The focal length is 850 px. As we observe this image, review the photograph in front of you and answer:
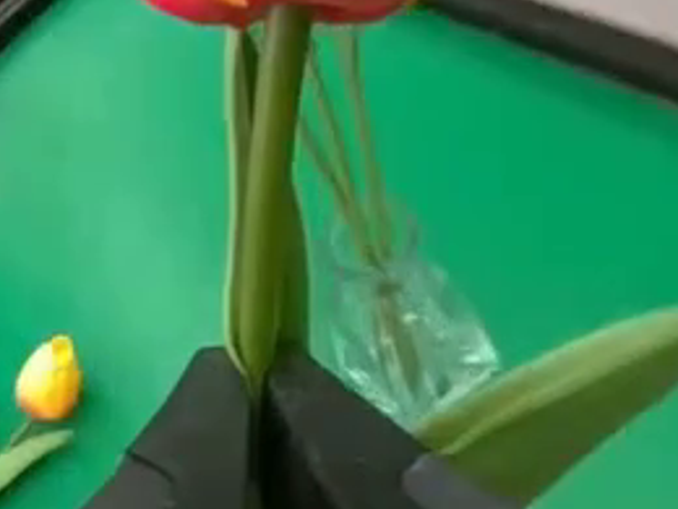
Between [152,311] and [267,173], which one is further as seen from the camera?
[152,311]

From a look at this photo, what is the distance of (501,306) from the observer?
1.404 feet

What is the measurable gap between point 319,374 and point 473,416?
0.03m

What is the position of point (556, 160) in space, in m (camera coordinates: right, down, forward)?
(0.108, -0.048, 0.467)

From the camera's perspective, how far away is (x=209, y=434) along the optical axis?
0.08 metres

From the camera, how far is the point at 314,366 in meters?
0.10

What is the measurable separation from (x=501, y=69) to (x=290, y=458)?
1.520 feet

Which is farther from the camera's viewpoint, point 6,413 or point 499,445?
point 6,413

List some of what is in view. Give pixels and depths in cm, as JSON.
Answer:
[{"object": "leaf", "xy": [574, 387], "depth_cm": 12.5}]

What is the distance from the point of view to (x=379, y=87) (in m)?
0.53

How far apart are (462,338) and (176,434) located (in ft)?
1.12

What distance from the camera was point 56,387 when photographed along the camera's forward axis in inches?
17.41

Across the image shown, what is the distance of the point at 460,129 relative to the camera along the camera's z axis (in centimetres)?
49.8

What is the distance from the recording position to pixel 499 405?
122 millimetres

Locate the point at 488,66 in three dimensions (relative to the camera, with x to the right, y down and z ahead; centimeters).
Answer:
(8.3, -10.9, 51.8)

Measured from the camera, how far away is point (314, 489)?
73mm

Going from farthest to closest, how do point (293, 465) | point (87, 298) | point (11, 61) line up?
point (11, 61)
point (87, 298)
point (293, 465)

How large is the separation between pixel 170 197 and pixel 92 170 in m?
0.07
